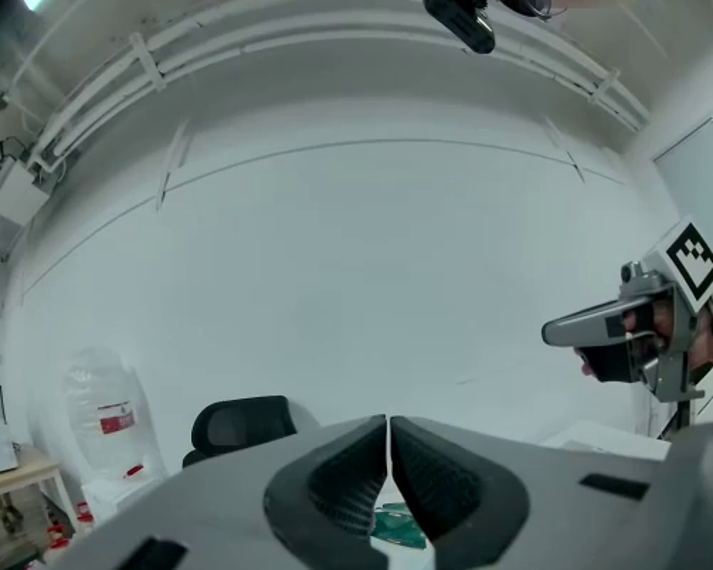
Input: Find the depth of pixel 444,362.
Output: Looks like 66.2 cm.
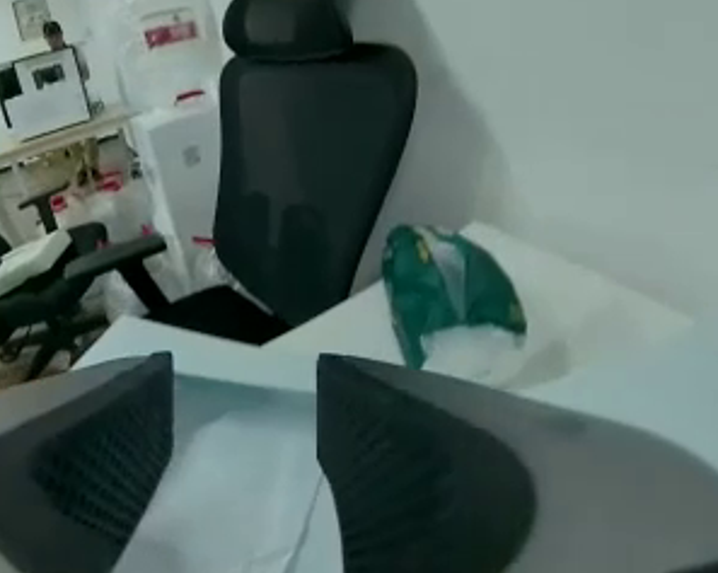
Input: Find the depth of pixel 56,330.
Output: Looks like 116.2 cm.
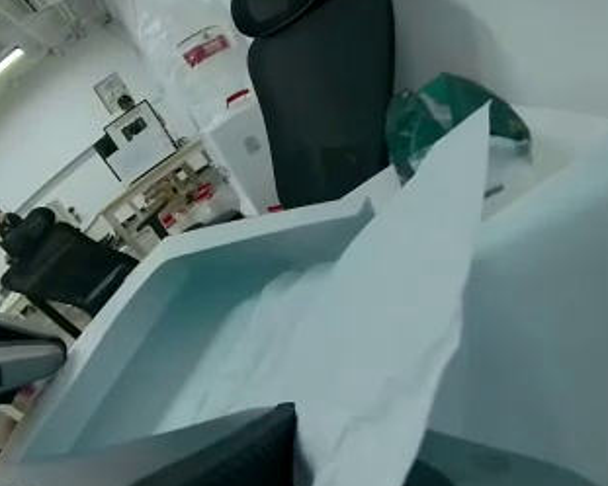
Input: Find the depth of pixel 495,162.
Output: Looks like 17.6 cm.
